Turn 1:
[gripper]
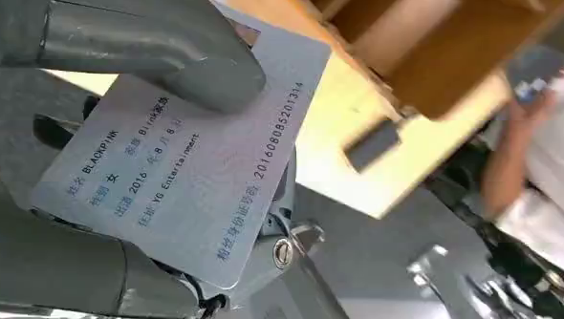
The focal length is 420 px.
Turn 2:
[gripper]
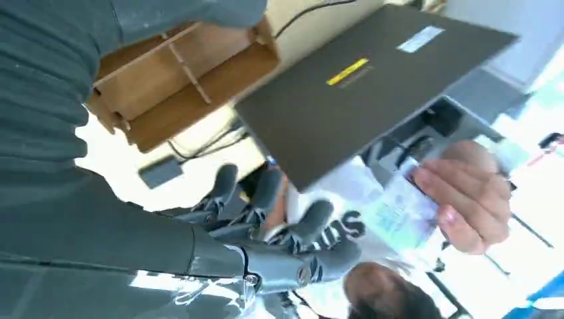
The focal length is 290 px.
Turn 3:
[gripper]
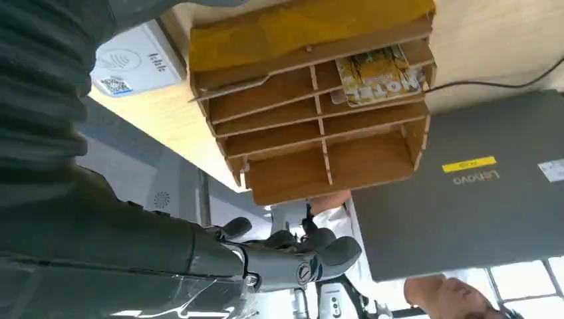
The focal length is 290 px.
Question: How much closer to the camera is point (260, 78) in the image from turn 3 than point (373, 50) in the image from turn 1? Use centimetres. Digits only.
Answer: 9.0

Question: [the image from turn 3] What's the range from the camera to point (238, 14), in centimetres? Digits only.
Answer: 25.1

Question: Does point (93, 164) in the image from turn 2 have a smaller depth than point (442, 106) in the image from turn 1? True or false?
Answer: false

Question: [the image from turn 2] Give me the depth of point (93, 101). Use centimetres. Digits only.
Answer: 29.7

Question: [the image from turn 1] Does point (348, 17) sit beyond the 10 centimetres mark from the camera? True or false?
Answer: true

